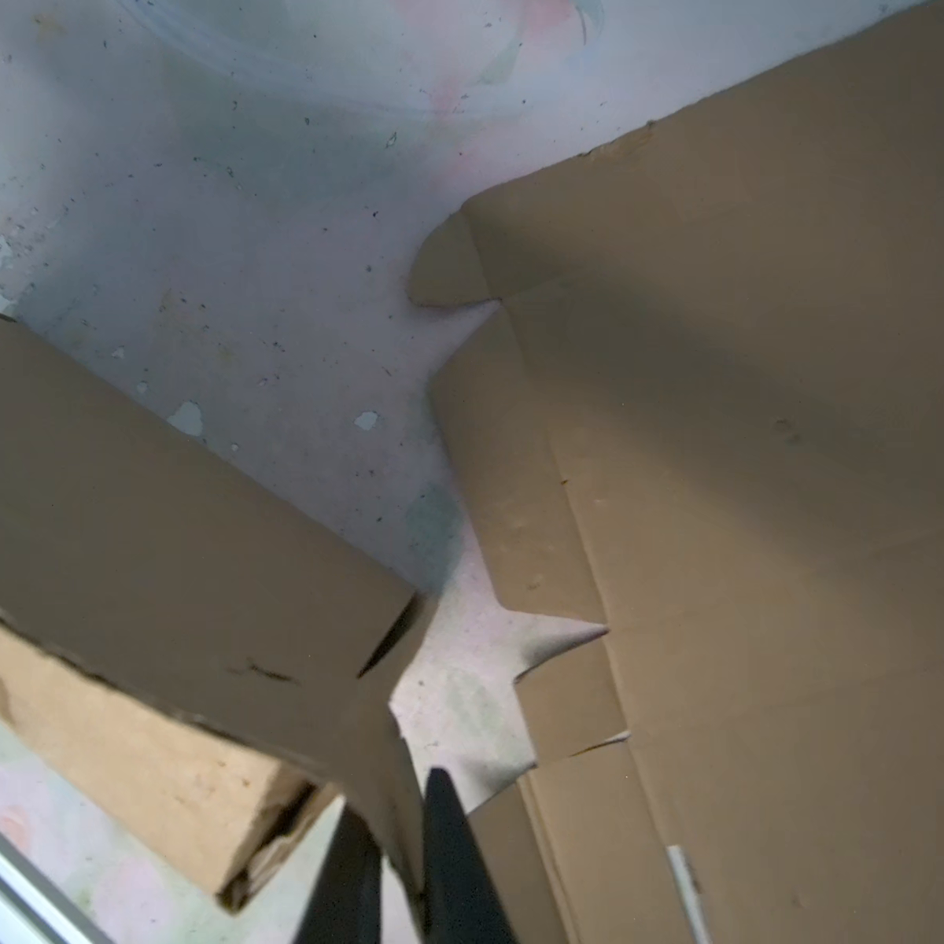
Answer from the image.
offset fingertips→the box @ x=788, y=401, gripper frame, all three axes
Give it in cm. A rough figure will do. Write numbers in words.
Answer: right nineteen centimetres; up one centimetre; forward eighteen centimetres
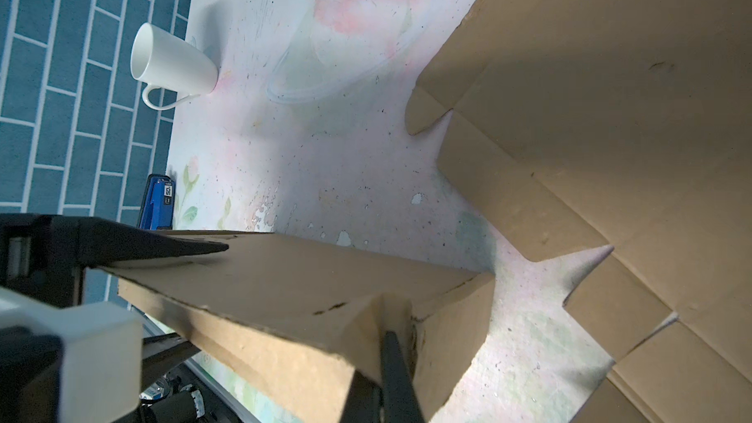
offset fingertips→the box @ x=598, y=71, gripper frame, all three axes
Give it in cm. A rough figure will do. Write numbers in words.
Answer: right seventeen centimetres; up seven centimetres; forward sixteen centimetres
